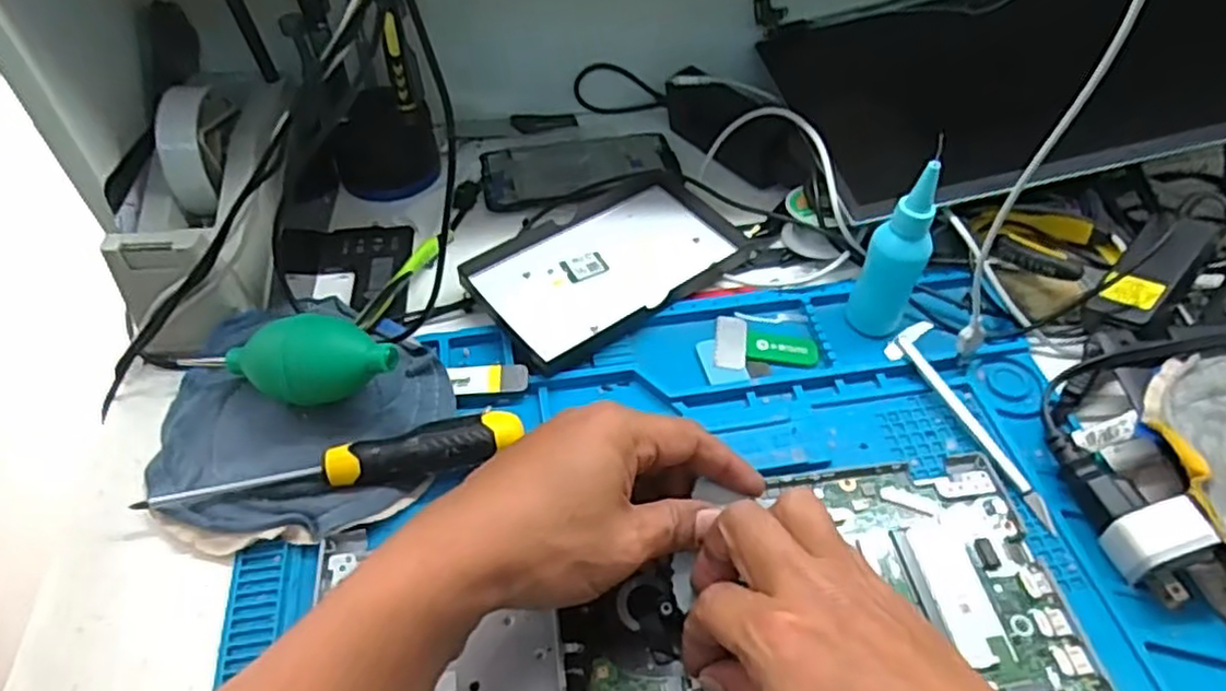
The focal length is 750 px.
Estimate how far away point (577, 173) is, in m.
0.597
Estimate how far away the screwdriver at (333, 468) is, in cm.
40.0
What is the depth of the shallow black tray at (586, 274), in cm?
52.1
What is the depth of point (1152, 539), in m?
0.358
